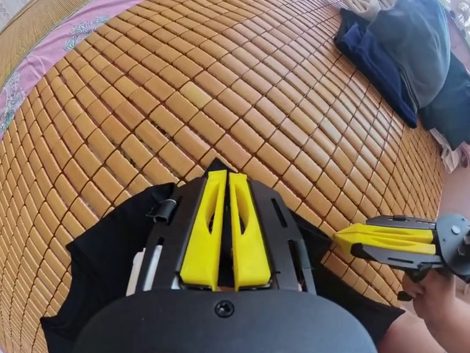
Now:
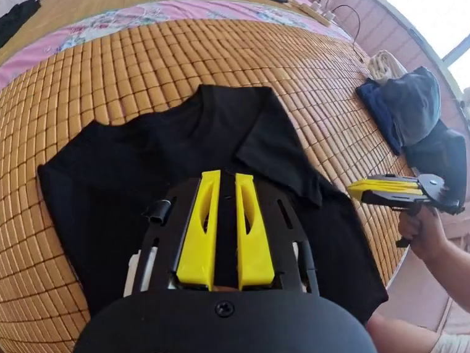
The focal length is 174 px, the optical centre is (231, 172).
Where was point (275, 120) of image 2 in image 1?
hidden
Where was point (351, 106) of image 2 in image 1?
[336, 78]
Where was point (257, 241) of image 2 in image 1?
moved
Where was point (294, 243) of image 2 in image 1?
on the gripper
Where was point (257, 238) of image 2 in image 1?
moved
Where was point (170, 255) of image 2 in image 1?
on the gripper
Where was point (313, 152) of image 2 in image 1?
hidden
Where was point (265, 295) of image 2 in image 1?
on the gripper
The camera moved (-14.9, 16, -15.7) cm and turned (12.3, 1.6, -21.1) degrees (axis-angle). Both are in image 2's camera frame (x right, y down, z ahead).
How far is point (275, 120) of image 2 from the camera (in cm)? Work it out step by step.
In image 1: hidden, so can't triangulate
Depth ≈ 28.2 cm
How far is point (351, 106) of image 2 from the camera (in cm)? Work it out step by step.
In image 1: (336, 78)
Lens distortion: too large to triangulate
Depth ≈ 40.9 cm
